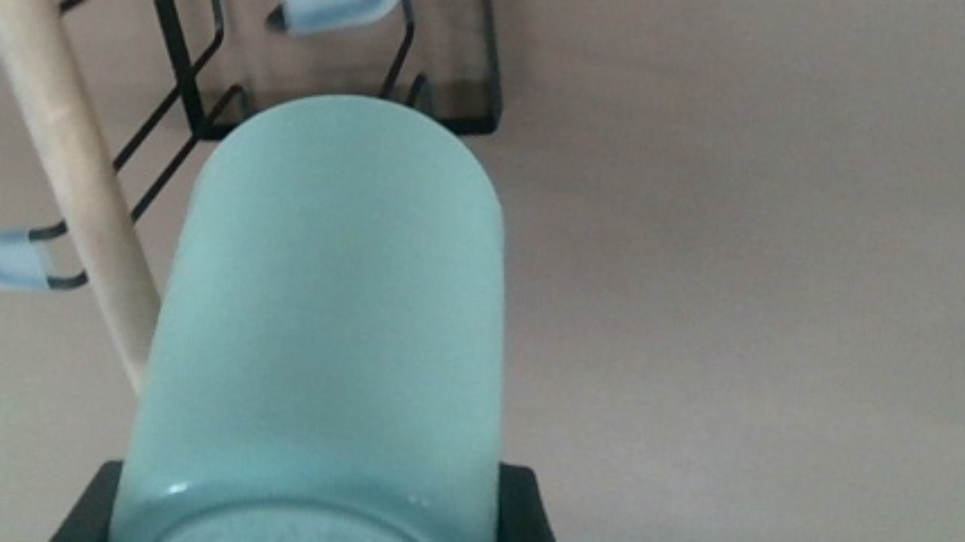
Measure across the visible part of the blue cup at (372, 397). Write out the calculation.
Physical size ≈ 5.9 cm
Edges: (149, 383), (499, 405)
Size in the image = √((499 - 149)² + (405 - 383)²) = 351 px
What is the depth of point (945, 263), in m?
0.34
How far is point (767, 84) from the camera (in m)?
0.32
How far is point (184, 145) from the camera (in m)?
0.38
